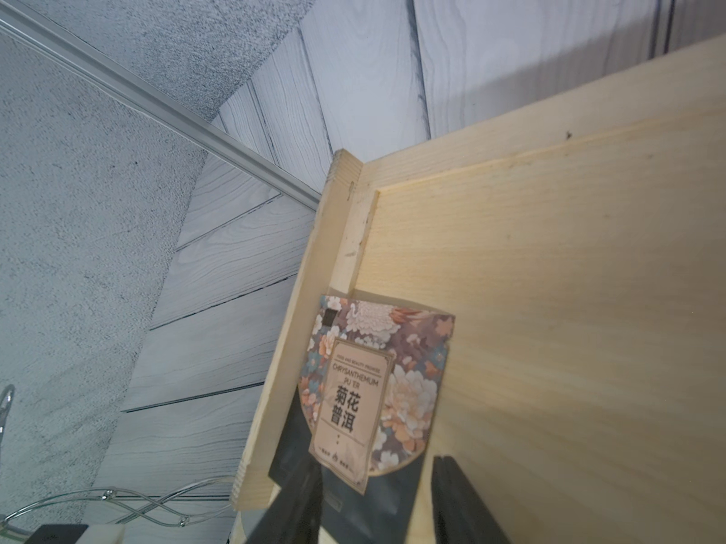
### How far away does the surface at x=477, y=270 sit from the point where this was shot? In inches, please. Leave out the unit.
4.1

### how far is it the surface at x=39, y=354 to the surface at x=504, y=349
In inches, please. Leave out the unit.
23.8

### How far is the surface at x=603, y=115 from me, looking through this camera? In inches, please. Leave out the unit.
3.5

